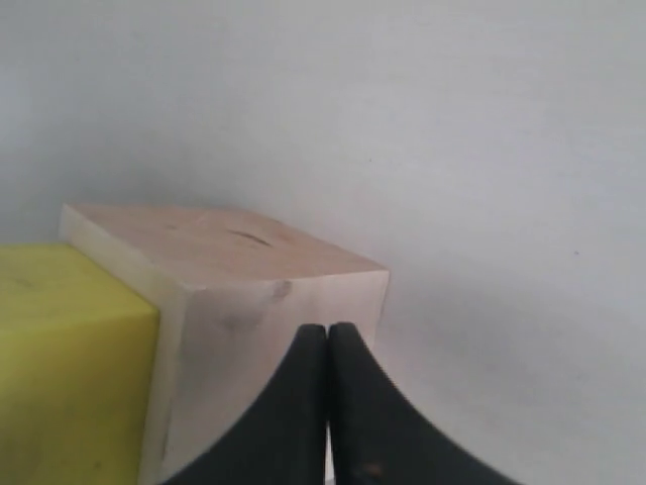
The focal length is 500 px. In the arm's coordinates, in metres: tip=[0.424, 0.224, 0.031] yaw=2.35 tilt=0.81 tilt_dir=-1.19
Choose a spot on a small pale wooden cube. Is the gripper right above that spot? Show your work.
Small pale wooden cube: at (234, 278)
Spot straight below the gripper: (441, 323)
Offset right in the picture: about -0.027 m
Offset up in the picture: about 0.018 m
Picture right, in the arm's axes = (cos(yaw), sin(yaw)) = (cos(2.35), sin(2.35)) = (-0.703, 0.711)
Picture up, in the arm's axes = (-sin(yaw), cos(yaw)) = (-0.711, -0.703)
Move = offset right * picture right + offset up * picture up = -0.027 * (-0.703, 0.711) + 0.018 * (-0.711, -0.703) = (0.006, -0.032) m
Goal = tip + move = (0.424, 0.224) + (0.006, -0.032) = (0.430, 0.192) m
Distance to move = sqrt(0.006^2 + (-0.032)^2) = 0.033 m
Lined up (within 0.02 m)? 0.033 >= 0.02, so no
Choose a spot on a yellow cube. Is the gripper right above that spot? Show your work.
Yellow cube: at (79, 333)
Spot straight below the gripper: (441, 323)
Offset right in the picture: about -0.037 m
Offset up in the picture: about 0.008 m, after correcting for the viewing angle (in raw pixels, the point is below the landing spot)
Picture right, in the arm's axes = (cos(yaw), sin(yaw)) = (cos(2.35), sin(2.35)) = (-0.703, 0.711)
Picture up, in the arm's axes = (-sin(yaw), cos(yaw)) = (-0.711, -0.703)
Move = offset right * picture right + offset up * picture up = -0.037 * (-0.703, 0.711) + 0.008 * (-0.711, -0.703) = (0.020, -0.032) m
Goal = tip + move = (0.424, 0.224) + (0.020, -0.032) = (0.444, 0.192) m
Distance to move = sqrt(0.020^2 + (-0.032)^2) = 0.038 m
Lined up (within 0.02 m)? 0.038 >= 0.02, so no
